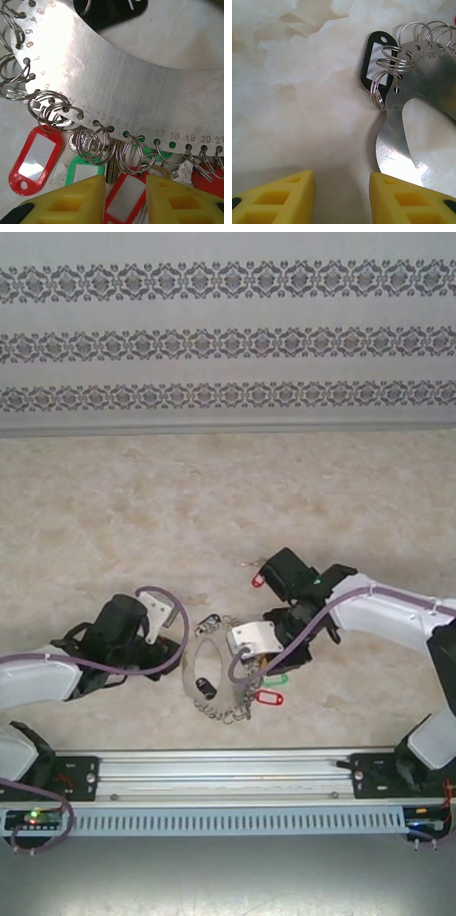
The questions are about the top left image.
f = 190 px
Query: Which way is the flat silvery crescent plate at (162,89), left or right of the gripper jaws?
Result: That's right.
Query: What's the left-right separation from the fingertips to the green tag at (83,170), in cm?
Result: From here, 2.7 cm left.
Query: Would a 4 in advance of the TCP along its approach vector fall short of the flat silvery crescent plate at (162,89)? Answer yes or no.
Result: no
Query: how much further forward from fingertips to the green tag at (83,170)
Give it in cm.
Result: Approximately 2.3 cm.
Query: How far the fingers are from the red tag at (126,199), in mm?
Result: My estimate: 35 mm.
